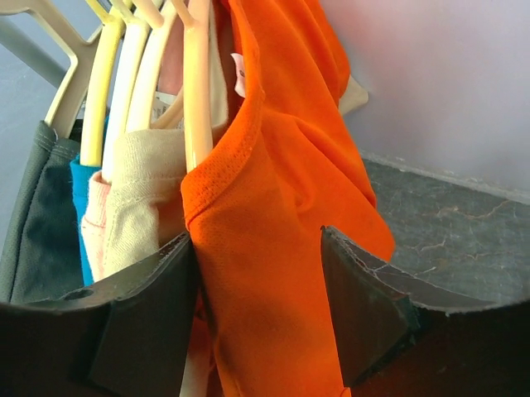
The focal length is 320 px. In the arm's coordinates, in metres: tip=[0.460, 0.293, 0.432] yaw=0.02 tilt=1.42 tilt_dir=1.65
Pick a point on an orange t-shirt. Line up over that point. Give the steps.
Orange t-shirt: pixel (281, 215)
Going straight down, the gripper lands at: (260, 236)
Gap right in the picture ≈ 0.011 m
Gap up in the picture ≈ 0.009 m
Picture right, in the arm's axes = (cos(yaw), sin(yaw)) = (cos(0.02), sin(0.02)) = (1.000, 0.020)
Picture up, in the arm's axes = (-sin(yaw), cos(yaw)) = (-0.020, 1.000)
Move = gap right * picture right + gap up * picture up = 0.011 * (1.000, 0.020) + 0.009 * (-0.020, 1.000) = (0.011, 0.009) m
New position = tip + move = (0.460, 0.293) + (0.011, 0.009) = (0.471, 0.302) m
Distance to move = sqrt(0.011^2 + 0.009^2) = 0.014 m
Lined up to begin with (within 0.02 m)? 0.014 < 0.02, so yes
